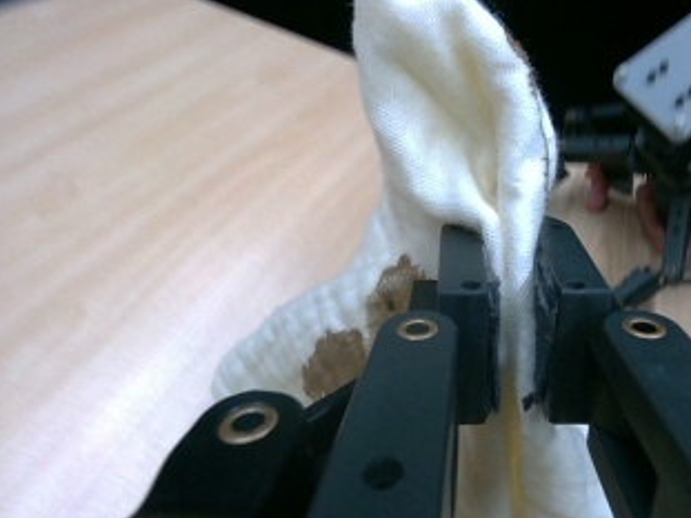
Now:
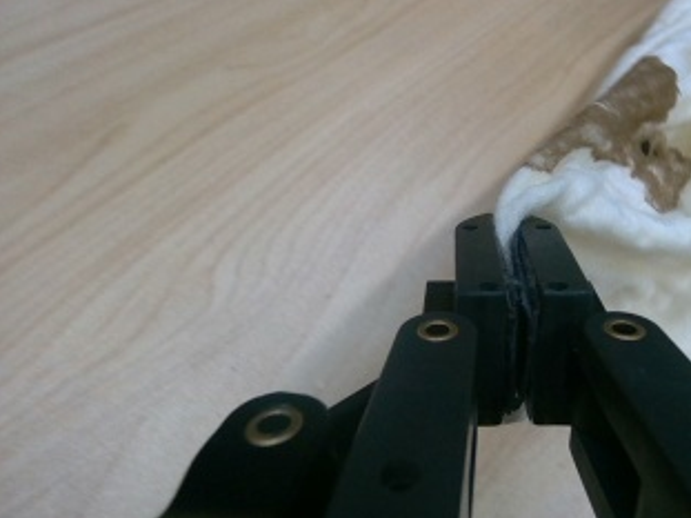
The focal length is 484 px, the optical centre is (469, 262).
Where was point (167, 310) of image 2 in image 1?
out of view
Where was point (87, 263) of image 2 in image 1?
out of view
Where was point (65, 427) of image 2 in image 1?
out of view
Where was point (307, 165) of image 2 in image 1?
out of view
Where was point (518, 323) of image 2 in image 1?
on the gripper
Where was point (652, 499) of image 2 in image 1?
on the gripper
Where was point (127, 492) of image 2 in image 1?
out of view
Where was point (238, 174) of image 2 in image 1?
out of view
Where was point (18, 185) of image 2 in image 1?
out of view
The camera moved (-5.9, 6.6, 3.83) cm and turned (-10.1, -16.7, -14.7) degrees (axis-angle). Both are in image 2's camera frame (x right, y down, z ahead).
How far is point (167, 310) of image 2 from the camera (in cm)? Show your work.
Same point in image 1: out of view, so can't triangulate
Estimated depth ~ 14.7 cm
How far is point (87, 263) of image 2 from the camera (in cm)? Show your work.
Same point in image 1: out of view, so can't triangulate
Estimated depth ~ 15.1 cm
